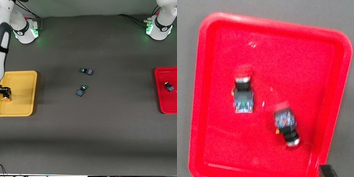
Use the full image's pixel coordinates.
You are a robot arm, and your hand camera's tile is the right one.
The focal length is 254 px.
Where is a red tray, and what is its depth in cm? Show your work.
Position in the image: (266, 51)
Edge pixels: (193, 94), (337, 117)
Apparent span = sqrt((337 - 193)**2 + (117 - 94)**2) = 146 px
True span ~ 26.9 cm
Distance = focal length * true span / apparent span = 254 * 26.9 / 146 = 46.8 cm
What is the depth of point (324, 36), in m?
0.436
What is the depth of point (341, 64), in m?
0.442
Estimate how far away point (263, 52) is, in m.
0.465
